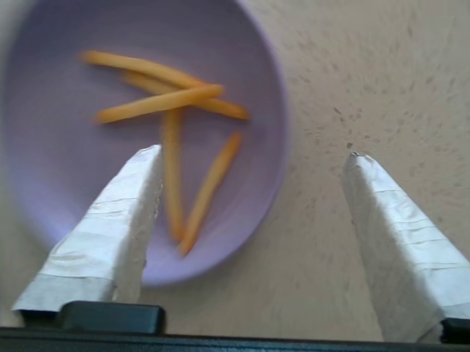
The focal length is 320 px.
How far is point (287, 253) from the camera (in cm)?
20.4
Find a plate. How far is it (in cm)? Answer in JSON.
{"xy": [199, 35], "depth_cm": 19.6}
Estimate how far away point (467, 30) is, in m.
0.162
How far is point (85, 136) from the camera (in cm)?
22.0
